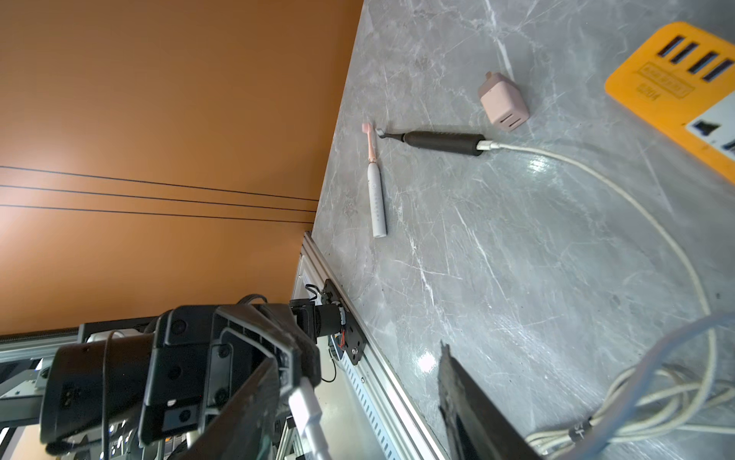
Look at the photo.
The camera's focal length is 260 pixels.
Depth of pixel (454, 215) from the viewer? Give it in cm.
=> Estimated at 35.4 cm.
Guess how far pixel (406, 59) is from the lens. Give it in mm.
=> Approximately 453 mm.
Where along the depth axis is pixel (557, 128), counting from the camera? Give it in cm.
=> It's 25.7 cm away.
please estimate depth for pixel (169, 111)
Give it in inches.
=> Roughly 21.6 in from the viewpoint.
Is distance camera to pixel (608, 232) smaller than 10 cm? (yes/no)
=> no
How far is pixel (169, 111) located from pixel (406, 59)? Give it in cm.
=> Somewhere around 50.1 cm.
